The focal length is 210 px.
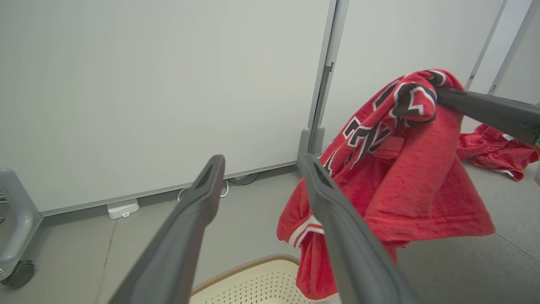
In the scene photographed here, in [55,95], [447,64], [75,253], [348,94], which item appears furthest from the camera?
[447,64]

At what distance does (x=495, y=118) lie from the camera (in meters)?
0.133

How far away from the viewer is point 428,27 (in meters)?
0.883

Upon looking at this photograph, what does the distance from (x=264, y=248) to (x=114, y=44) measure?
68.3 centimetres

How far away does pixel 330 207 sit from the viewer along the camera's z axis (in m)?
0.069

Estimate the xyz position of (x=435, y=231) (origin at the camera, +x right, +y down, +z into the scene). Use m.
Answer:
(0.122, 0.064, 0.148)

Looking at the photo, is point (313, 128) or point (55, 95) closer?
point (55, 95)

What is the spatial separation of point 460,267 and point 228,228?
1.932 feet

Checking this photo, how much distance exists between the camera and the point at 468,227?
14.2cm

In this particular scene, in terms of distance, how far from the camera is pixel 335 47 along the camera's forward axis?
74.6 cm

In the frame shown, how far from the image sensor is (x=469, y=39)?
1.042 metres

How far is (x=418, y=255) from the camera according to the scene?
1.318 feet

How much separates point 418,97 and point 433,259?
1.315 feet

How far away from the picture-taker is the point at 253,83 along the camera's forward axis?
2.231 feet

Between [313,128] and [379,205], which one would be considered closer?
[379,205]

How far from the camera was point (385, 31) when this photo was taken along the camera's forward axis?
2.631 ft

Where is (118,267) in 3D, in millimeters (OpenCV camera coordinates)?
(-413, 333, 539)

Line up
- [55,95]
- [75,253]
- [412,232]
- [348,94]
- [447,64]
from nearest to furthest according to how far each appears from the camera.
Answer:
[412,232] → [55,95] → [75,253] → [348,94] → [447,64]

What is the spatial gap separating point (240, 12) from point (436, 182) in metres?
0.613

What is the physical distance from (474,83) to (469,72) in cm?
8.4

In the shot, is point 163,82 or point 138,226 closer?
point 163,82

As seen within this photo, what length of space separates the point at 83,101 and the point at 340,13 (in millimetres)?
815

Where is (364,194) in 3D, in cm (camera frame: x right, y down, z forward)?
(8.5, 4.4, 18.5)
